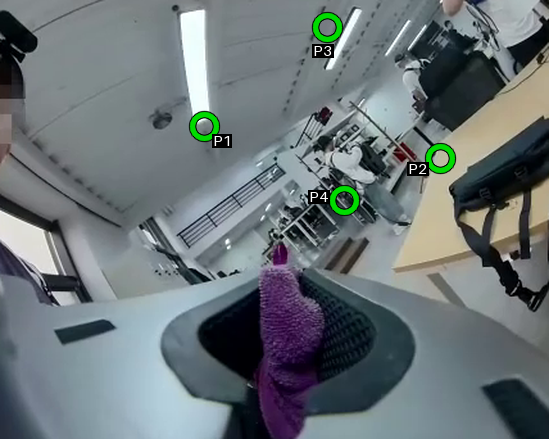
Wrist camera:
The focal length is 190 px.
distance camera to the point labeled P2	0.76 meters
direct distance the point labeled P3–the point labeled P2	2.74 meters
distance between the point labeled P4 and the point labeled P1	2.85 meters
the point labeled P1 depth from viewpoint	2.53 meters
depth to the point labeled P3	1.90 meters
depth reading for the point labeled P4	3.68 meters
